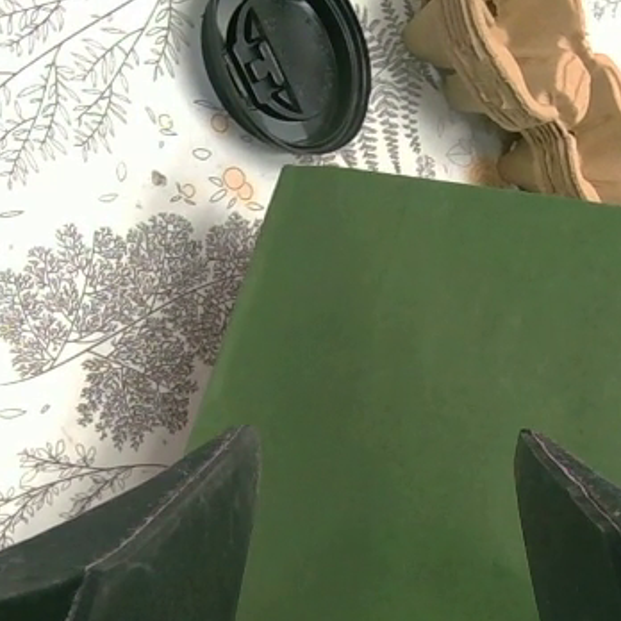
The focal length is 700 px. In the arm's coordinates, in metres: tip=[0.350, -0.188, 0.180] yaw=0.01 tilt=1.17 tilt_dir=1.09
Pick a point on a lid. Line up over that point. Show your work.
Lid: at (282, 36)
Going straight down, the gripper lands at: (65, 425)
Offset right in the picture ≈ 0.086 m
Offset up in the picture ≈ 0.178 m
Picture right, in the arm's axes = (cos(yaw), sin(yaw)) = (cos(0.01), sin(0.01)) = (1.000, 0.010)
Picture up, in the arm's axes = (-sin(yaw), cos(yaw)) = (-0.010, 1.000)
Move = offset right · picture right + offset up · picture up = 0.086 · (1.000, 0.010) + 0.178 · (-0.010, 1.000) = (0.084, 0.179) m
Goal = tip + move = (0.350, -0.188) + (0.084, 0.179) = (0.434, -0.009) m
Distance to move = √(0.084² + 0.179²) = 0.198 m
Lined up before the move (within 0.02 m)? 0.198 ≥ 0.02, so no
